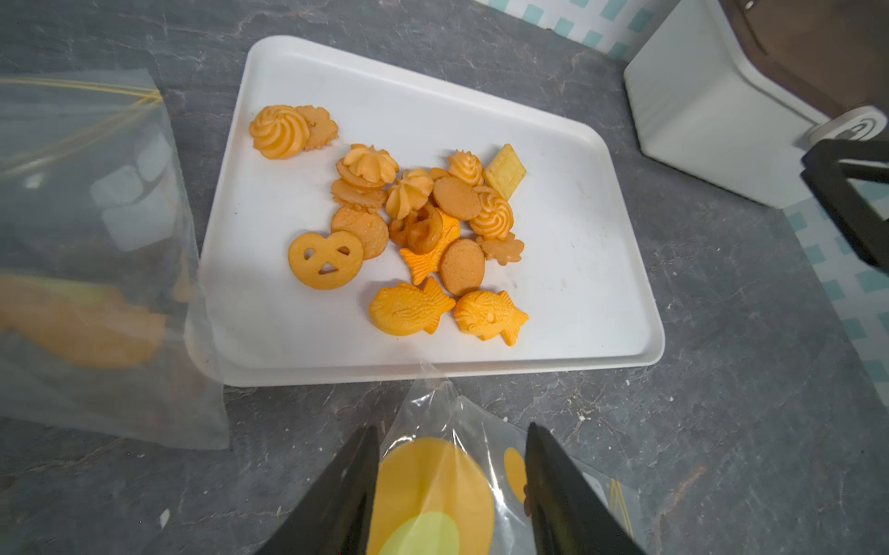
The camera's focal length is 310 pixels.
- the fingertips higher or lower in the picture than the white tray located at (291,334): lower
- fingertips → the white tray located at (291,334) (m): 0.143
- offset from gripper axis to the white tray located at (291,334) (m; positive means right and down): (-0.100, 0.036)
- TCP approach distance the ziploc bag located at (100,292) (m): 0.086
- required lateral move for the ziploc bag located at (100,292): left
